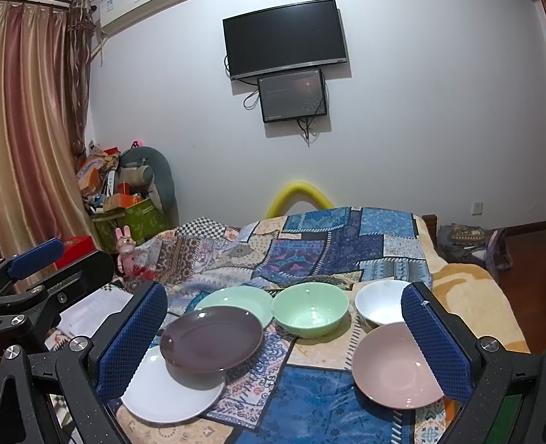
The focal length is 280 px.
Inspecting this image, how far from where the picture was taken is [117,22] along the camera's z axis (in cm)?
154.2

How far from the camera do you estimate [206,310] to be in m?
0.56

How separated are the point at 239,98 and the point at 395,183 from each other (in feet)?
3.77

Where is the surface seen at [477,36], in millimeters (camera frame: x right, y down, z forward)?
(1349, -1212, 1150)

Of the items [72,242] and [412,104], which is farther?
[412,104]

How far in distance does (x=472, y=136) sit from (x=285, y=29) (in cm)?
138.7

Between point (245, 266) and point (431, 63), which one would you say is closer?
point (245, 266)

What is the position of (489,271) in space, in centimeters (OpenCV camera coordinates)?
(122.0, 29.9, 121.2)

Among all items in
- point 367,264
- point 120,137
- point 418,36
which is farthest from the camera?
point 120,137

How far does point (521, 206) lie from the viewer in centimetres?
148.4

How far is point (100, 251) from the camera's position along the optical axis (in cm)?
12.8

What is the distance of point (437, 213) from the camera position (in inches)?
65.37

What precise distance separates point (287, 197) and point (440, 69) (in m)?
1.33

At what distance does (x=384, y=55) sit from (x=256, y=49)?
31.33 inches

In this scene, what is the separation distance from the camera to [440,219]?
1675mm

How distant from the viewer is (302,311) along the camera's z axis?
1.792ft

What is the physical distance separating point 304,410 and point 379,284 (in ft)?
0.98

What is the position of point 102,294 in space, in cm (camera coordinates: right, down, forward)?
(-63.9, 27.6, 87.7)

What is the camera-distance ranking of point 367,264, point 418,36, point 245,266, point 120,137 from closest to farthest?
point 367,264 → point 245,266 → point 418,36 → point 120,137

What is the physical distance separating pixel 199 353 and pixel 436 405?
15.83 inches

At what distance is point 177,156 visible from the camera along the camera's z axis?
189.4cm

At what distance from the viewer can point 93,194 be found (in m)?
1.67
